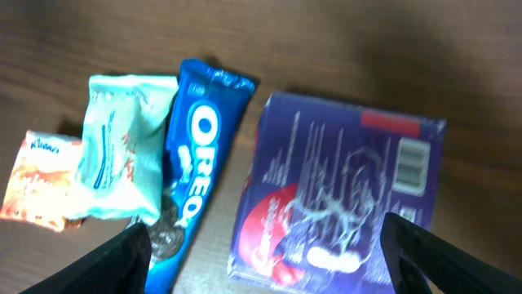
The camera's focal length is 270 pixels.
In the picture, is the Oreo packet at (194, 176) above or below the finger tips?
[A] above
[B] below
A
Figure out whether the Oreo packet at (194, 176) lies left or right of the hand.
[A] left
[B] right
A
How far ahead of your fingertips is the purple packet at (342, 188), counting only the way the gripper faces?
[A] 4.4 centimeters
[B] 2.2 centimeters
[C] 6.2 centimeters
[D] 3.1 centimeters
C
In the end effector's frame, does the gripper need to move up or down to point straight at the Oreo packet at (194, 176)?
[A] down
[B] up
A
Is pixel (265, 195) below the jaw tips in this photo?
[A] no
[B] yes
A
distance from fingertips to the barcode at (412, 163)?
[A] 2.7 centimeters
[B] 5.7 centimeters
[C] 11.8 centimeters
C
